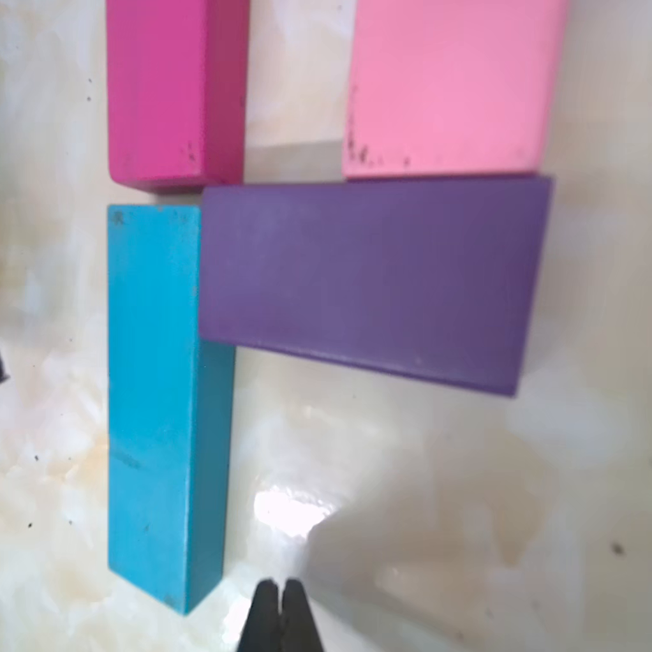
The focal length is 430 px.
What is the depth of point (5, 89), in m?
0.14
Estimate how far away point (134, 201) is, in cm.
11.6
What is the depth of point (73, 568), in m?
0.15
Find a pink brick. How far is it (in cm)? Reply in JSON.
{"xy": [451, 65], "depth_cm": 6.0}
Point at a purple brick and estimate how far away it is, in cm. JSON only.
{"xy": [374, 275], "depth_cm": 6.9}
